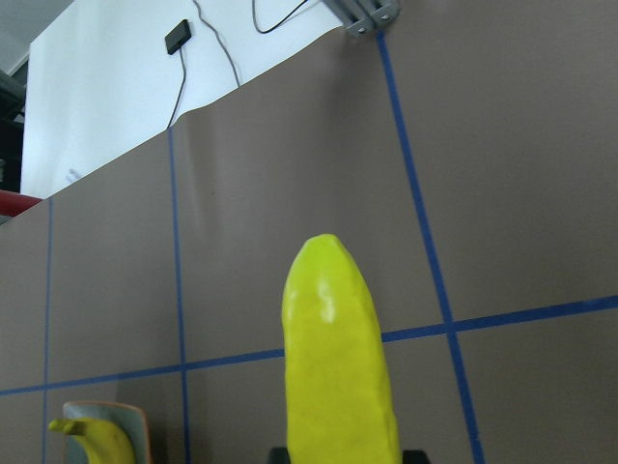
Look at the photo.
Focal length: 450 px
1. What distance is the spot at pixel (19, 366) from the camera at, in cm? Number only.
93.8
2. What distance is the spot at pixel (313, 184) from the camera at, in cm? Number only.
57.6
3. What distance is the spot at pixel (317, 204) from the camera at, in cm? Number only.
56.7
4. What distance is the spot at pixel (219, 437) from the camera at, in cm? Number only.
59.5
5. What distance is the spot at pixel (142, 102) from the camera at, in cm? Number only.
102.5
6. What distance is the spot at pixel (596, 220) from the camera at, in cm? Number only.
39.2
